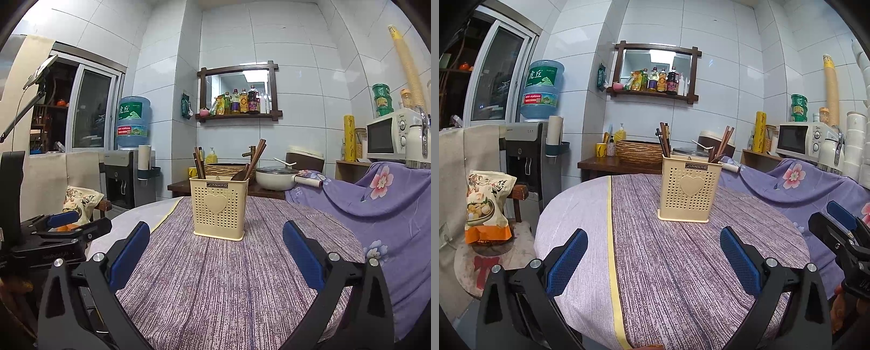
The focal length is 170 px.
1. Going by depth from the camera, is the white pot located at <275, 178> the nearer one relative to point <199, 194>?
No
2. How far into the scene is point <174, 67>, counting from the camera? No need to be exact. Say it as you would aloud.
One hundred thirteen centimetres
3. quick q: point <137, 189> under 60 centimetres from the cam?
No
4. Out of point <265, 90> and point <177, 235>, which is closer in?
Point <177, 235>
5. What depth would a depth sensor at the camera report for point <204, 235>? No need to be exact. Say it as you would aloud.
Forty-two centimetres
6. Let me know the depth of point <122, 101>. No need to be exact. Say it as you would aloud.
One hundred two centimetres
